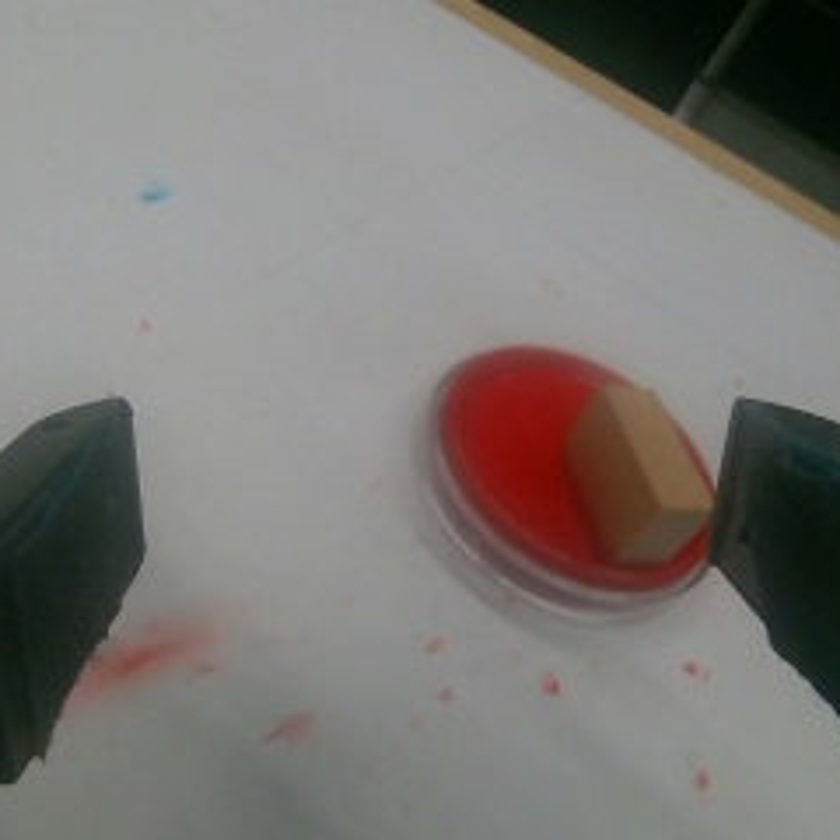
The real width of the little wooden block is roughly 2.6 cm.
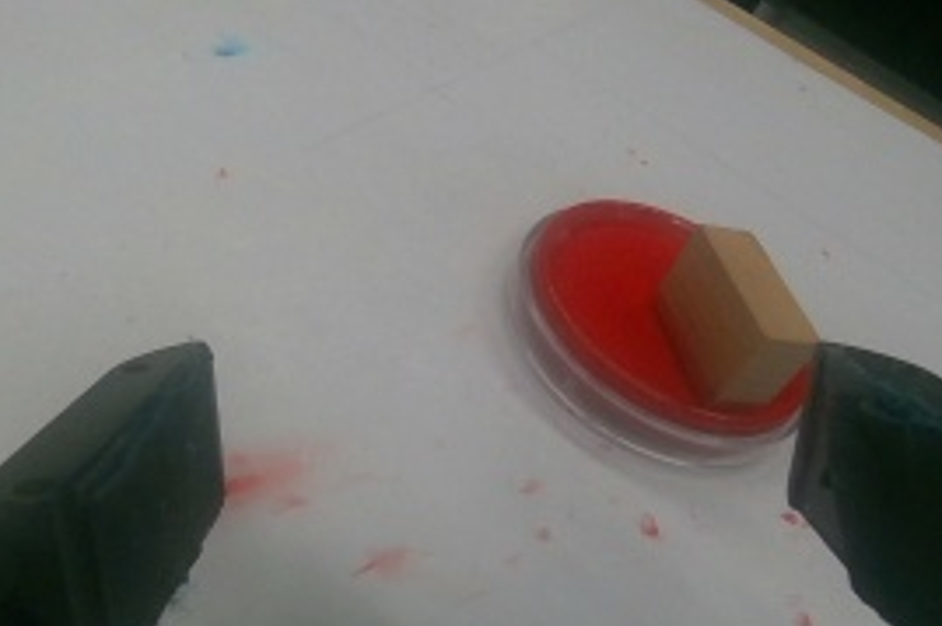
The real width of the wooden block is roughly 2.4 cm.
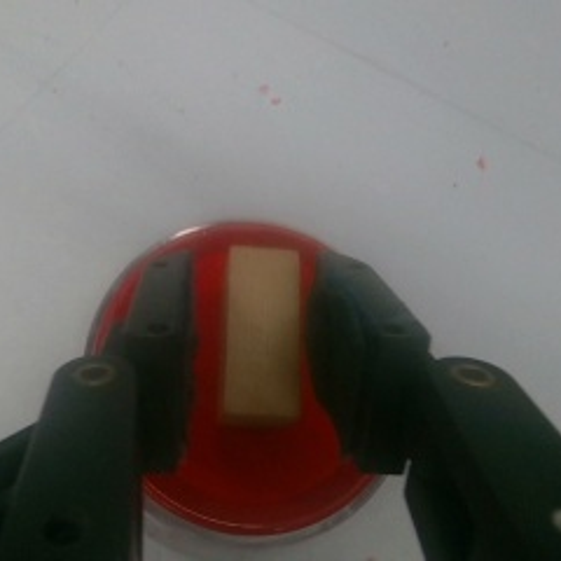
The real width of the small wooden block is roughly 1.4 cm.
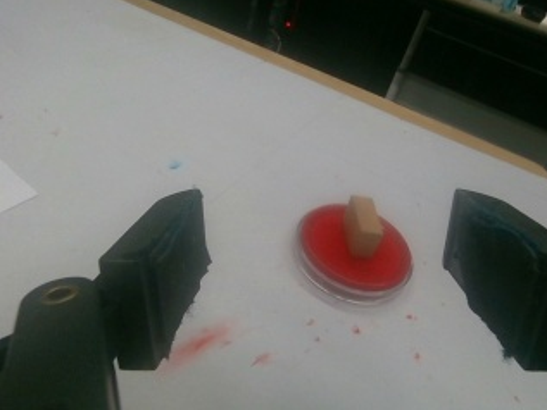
The real width of the stamp is roughly 2.4 cm.
